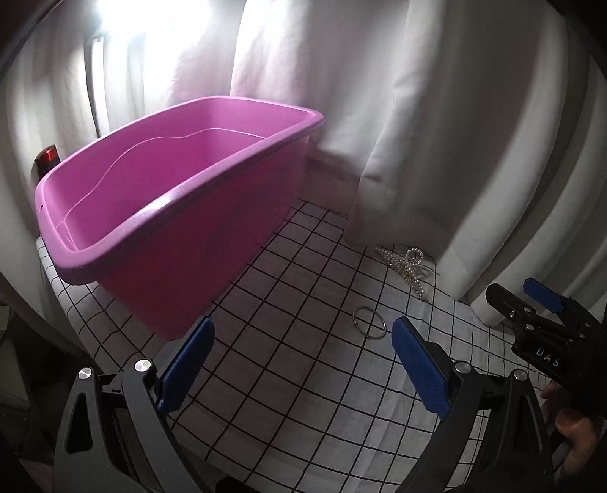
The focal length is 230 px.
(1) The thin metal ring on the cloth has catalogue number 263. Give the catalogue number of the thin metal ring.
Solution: 263
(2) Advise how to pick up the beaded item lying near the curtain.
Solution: Gently, without tugging the beads
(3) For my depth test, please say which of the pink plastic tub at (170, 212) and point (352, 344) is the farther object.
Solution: Point (352, 344)
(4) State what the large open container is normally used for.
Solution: Holding or storing things
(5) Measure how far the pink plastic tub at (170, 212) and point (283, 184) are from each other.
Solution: 209 mm
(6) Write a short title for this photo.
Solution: Pink tub and jewelry on a checked cloth
